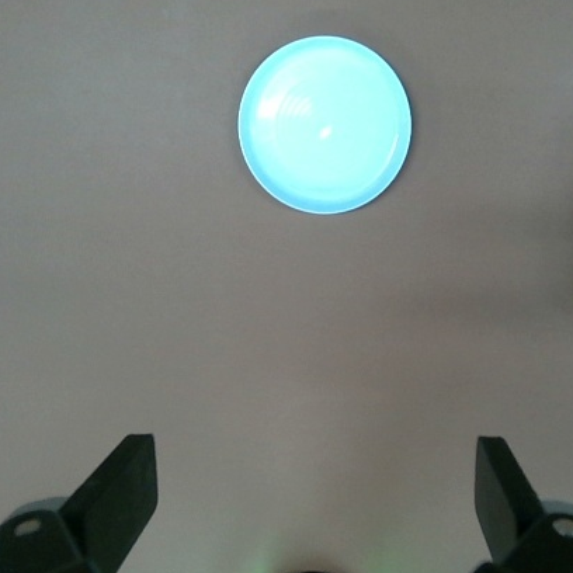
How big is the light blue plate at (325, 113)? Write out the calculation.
Real span ≈ 18.5 cm
Edges: (325, 37), (325, 214)
Span in the image = 214 − 37 = 177 px
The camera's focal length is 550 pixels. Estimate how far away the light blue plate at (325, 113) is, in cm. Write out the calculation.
Distance = focal length × real span ÷ span in the image = 550 × 18.5 ÷ 177 = 57.5 cm
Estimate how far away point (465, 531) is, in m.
0.694
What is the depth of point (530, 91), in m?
0.582
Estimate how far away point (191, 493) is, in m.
0.697
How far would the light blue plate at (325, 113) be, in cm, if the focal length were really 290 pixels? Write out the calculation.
Distance = focal length × real span ÷ span in the image = 290 × 18.5 ÷ 177 = 30.3 cm
